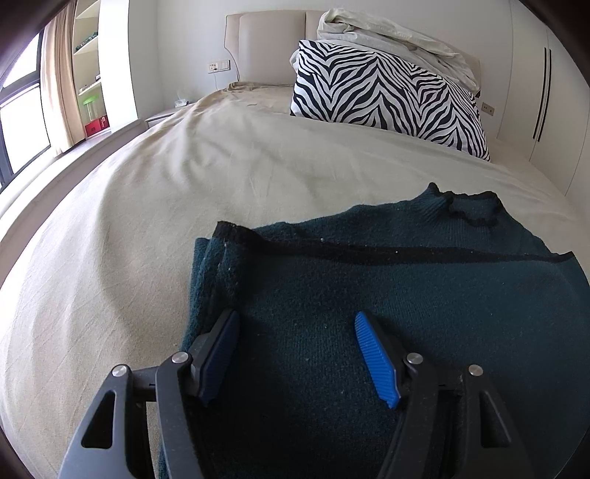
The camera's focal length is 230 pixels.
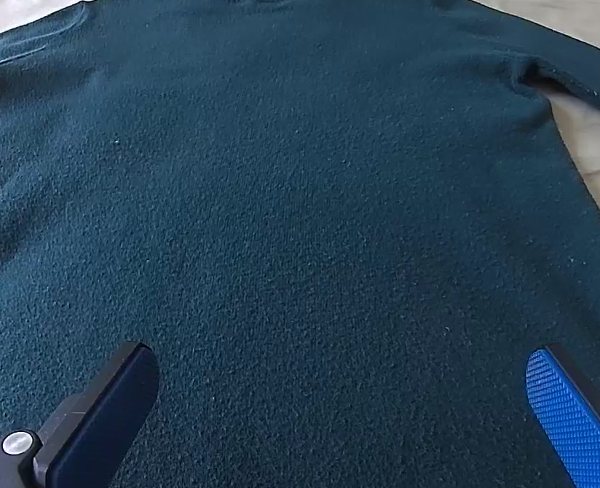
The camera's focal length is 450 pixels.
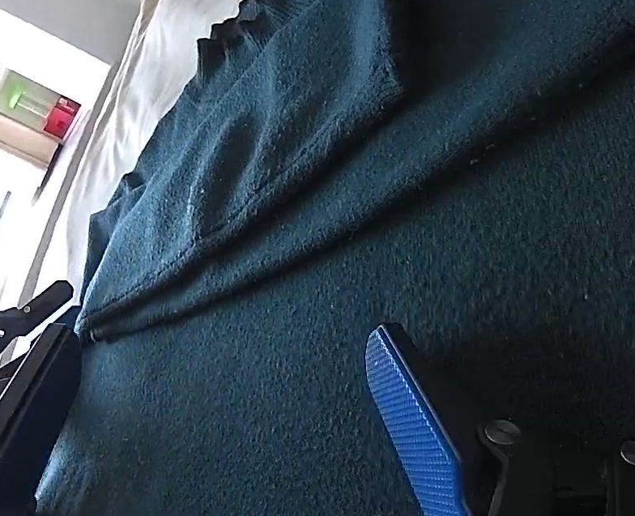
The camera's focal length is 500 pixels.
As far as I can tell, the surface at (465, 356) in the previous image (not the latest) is 25.5 cm from the camera.
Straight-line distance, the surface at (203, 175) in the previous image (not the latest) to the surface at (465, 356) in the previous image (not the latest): 22.4 cm.
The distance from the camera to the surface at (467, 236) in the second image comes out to 30.5 cm.
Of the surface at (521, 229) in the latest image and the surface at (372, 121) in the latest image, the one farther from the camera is the surface at (372, 121) in the latest image.
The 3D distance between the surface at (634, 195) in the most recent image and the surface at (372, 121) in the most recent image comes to 9.8 cm.
